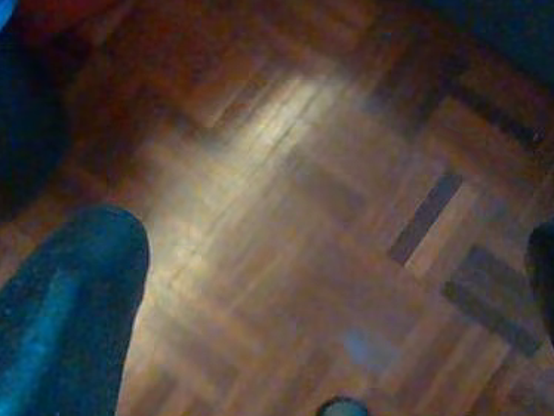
Check whether the distance from the camera to pixel [9, 359] exceeds 3.6 cm. Return JSON. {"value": true}
How far is the wood floor at pixel [311, 168] from where the picture was taken, in cm? Return JSON. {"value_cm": 67.8}
Check whether the distance from the camera to pixel [375, 222] exceeds 98 cm. Return JSON. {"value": false}
How far off is pixel [209, 135] from whoever took this picture, in cm? Return JSON. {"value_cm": 69.1}
Guess how far pixel [430, 172] is from the lens. (Unit: cm) Return JSON. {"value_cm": 67.0}
Camera distance of pixel [175, 338], in cm? Return JSON. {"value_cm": 65.9}
What's the camera's distance to pixel [517, 194], in cm? Return JSON. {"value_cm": 65.9}
Looking at this photo, what's the depth of pixel [462, 359], in cm? Return JSON. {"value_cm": 64.1}
